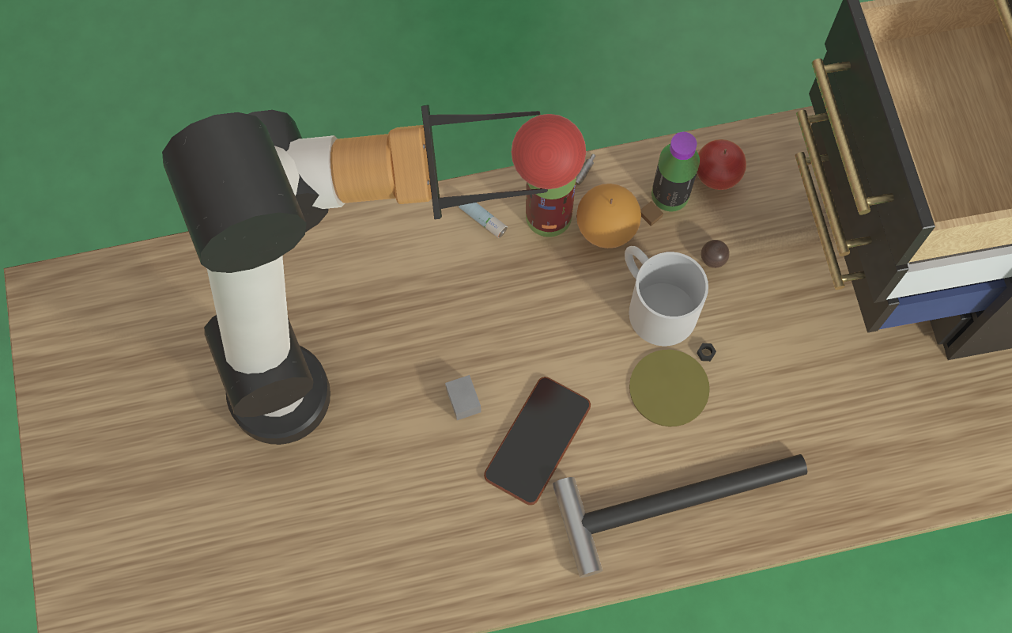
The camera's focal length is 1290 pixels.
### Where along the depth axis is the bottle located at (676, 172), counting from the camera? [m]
1.52 m

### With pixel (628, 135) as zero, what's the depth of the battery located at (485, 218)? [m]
-0.92 m

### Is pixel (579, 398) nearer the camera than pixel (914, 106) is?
No

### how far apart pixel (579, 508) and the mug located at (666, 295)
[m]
0.29 m

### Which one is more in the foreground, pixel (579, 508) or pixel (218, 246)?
Pixel (218, 246)

